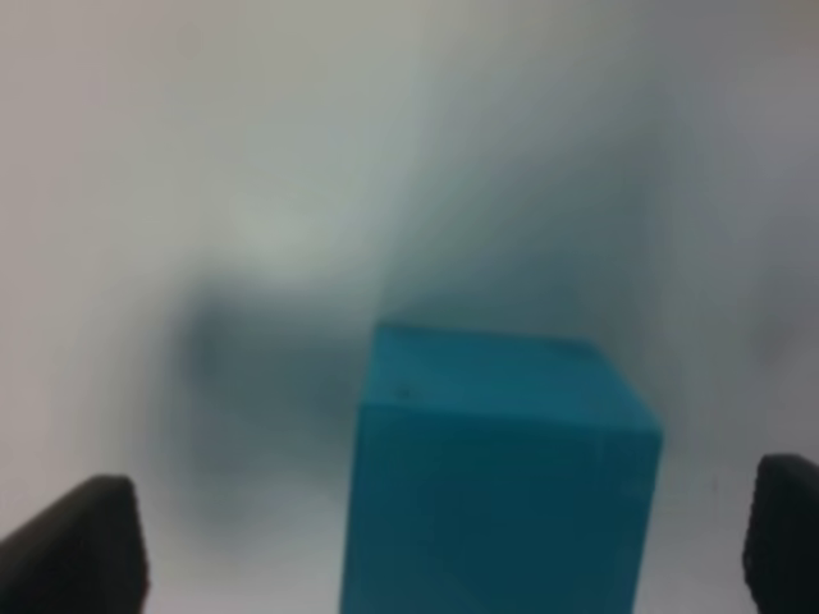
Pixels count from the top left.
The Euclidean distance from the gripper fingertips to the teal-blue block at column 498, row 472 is 22 mm.
